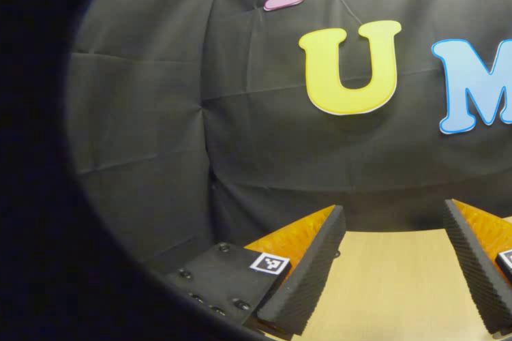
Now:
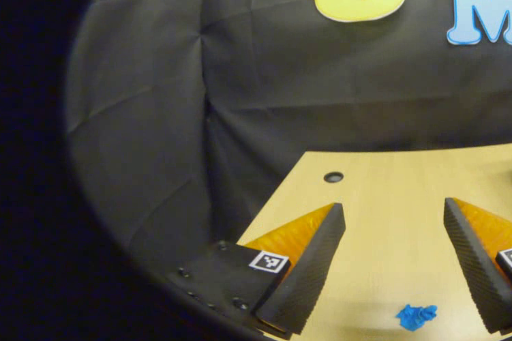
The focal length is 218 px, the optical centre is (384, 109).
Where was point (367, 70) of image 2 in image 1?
[361, 161]
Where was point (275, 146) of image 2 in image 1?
[277, 217]
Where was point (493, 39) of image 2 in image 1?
[489, 121]
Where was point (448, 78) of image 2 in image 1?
[443, 165]
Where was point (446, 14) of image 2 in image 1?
[439, 101]
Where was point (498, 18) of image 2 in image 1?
[494, 97]
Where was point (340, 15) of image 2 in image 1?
[332, 108]
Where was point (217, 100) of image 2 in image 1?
[220, 173]
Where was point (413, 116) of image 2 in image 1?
[408, 202]
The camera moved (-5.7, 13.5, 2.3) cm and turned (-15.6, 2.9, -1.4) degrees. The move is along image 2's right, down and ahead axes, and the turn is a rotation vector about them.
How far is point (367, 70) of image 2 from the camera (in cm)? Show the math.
In image 1: (361, 161)
Lens distortion: too large to triangulate
Estimated depth: about 66.1 cm
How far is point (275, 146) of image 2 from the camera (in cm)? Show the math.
In image 1: (277, 217)
Lens distortion: too large to triangulate
Estimated depth: about 75.3 cm
